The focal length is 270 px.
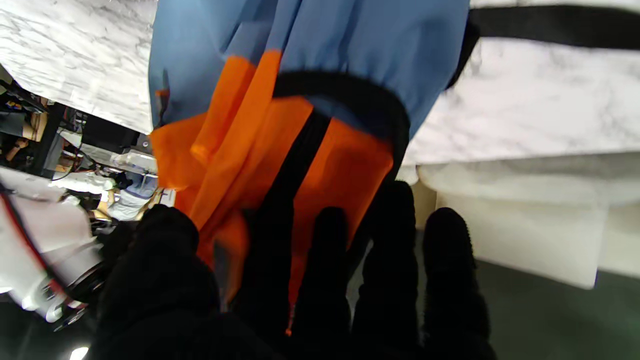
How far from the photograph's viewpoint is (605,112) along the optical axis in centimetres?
26.7

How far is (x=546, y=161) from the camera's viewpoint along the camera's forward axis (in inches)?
21.53

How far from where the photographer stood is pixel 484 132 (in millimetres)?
364

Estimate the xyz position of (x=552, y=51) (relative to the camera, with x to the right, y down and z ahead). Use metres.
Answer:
(0.190, -0.112, 0.214)

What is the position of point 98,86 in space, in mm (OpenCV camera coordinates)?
(-445, -216, 559)

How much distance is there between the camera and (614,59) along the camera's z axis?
0.677ft

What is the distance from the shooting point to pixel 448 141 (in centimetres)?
41.2

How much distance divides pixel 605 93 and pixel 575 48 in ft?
0.241

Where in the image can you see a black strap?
(295, 164)

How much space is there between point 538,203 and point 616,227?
0.387 feet

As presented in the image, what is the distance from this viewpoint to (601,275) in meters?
0.465

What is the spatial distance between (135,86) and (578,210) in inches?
33.76

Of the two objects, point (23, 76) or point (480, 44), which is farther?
point (23, 76)

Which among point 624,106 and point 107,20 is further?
point 107,20

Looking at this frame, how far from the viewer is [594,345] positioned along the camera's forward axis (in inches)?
17.28

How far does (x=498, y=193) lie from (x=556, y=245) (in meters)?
0.143

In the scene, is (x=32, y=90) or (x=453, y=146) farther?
(x=32, y=90)

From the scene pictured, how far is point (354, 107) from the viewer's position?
5.29 inches
